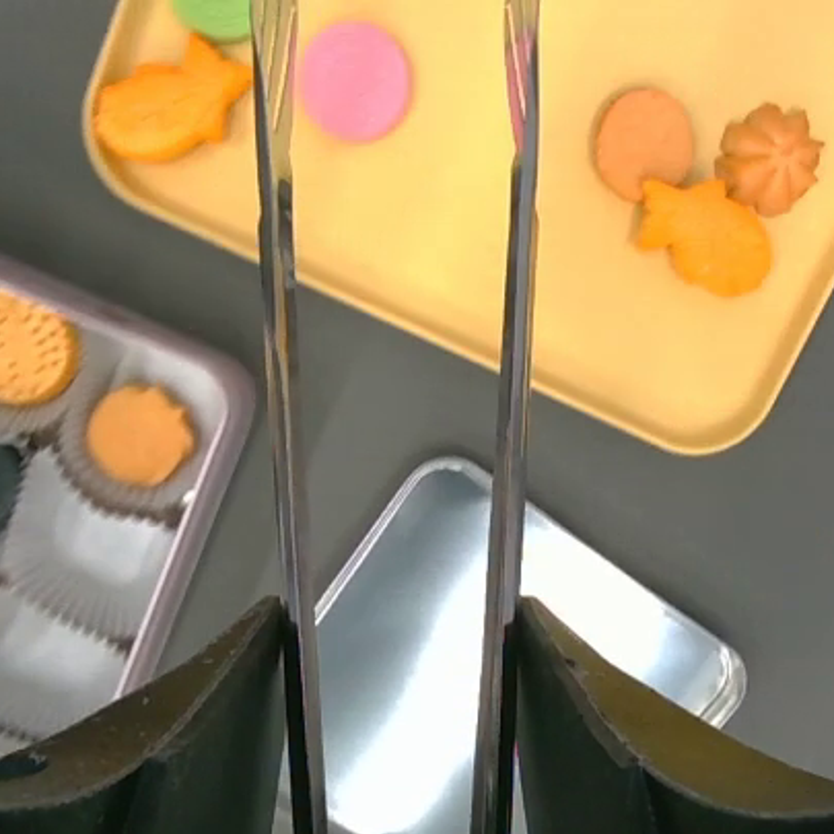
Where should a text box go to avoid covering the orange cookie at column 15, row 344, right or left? right
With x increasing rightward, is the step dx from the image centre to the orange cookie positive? no
